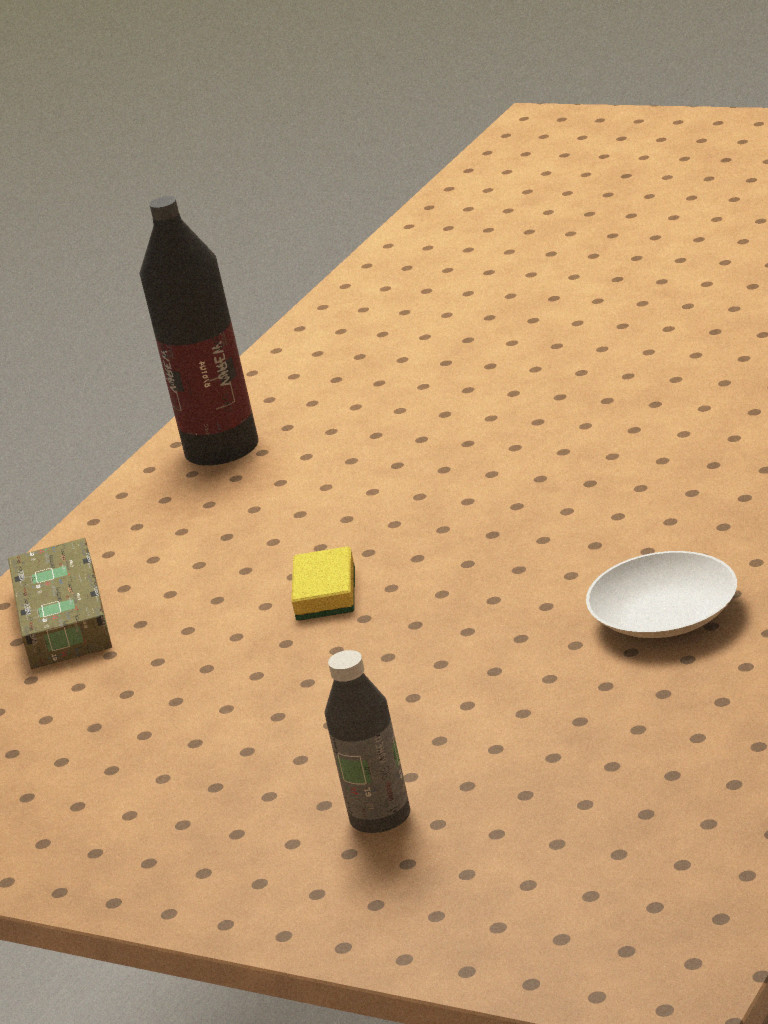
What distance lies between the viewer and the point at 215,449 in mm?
3157

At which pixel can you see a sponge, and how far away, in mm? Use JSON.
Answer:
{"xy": [323, 583], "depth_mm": 2835}

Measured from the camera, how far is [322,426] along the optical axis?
10.505 feet

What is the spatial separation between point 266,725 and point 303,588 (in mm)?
210

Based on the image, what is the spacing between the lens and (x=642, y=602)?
2.731 meters

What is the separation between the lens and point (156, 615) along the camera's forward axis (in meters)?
2.893

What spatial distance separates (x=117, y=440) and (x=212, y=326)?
1.667m

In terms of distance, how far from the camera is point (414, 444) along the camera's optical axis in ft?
10.239

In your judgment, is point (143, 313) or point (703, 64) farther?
point (703, 64)

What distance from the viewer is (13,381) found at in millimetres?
5024

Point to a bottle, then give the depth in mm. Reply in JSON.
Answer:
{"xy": [196, 341], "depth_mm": 3091}

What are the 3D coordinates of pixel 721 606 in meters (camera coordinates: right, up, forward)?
(0.324, -0.091, 2.651)

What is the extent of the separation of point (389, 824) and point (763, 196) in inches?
53.08

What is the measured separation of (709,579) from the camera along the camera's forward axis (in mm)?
2726

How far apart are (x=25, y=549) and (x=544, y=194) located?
3.973 feet

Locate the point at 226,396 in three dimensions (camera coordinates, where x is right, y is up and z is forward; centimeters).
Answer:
(-17.8, 13.1, 313.2)

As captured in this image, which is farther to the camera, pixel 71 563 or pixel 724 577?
pixel 71 563

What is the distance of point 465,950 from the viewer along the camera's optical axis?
231.3 centimetres

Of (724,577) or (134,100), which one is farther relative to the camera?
(134,100)
